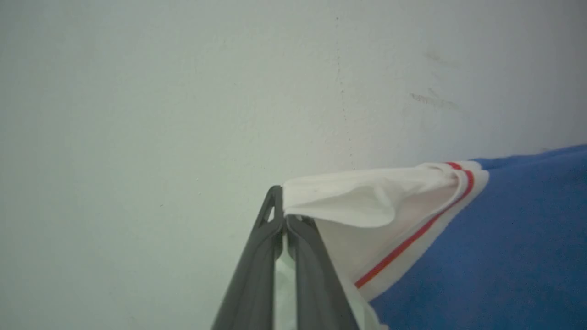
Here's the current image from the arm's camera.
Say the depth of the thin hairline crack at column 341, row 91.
15.2 cm
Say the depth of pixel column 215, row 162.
16.1 cm
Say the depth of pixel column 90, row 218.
17.2 cm
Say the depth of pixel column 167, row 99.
15.1 cm
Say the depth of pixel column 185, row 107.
15.3 cm
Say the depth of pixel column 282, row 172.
16.1 cm
